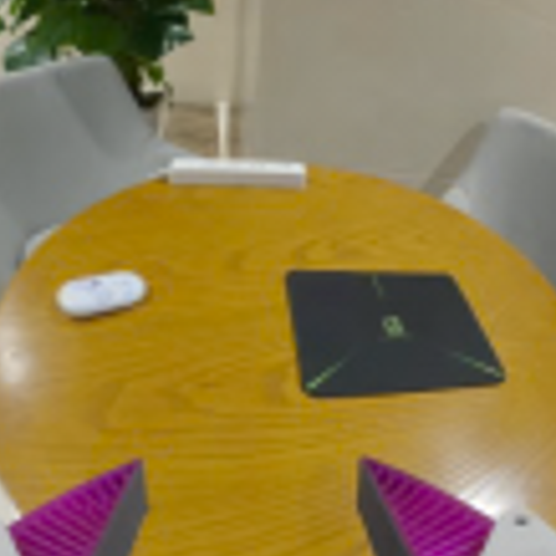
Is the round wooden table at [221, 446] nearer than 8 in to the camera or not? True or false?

false

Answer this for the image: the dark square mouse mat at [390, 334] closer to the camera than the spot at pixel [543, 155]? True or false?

true

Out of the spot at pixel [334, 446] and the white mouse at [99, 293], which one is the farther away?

the white mouse at [99, 293]

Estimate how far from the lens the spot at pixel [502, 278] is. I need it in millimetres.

634 mm

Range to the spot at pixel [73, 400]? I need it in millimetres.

392 mm

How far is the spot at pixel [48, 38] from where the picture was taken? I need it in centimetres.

111 cm

